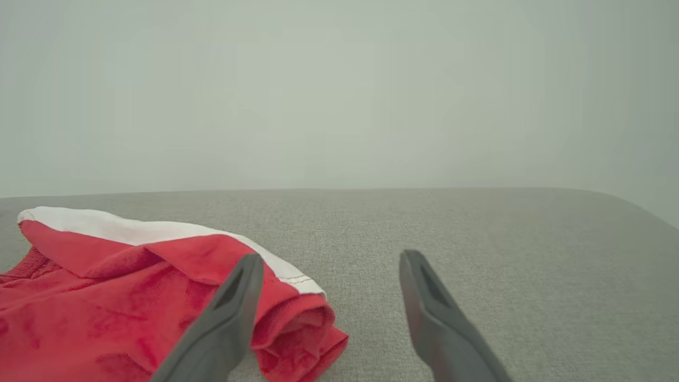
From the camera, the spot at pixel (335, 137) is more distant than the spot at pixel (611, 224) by 248 millimetres.
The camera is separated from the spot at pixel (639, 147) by 600 millimetres.
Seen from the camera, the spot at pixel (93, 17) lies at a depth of 559 millimetres.
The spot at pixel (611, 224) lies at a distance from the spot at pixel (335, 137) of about 411 millimetres.
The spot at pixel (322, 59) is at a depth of 574 millimetres.
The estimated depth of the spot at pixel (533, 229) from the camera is 356 millimetres.
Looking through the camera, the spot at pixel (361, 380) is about 196 millimetres away.
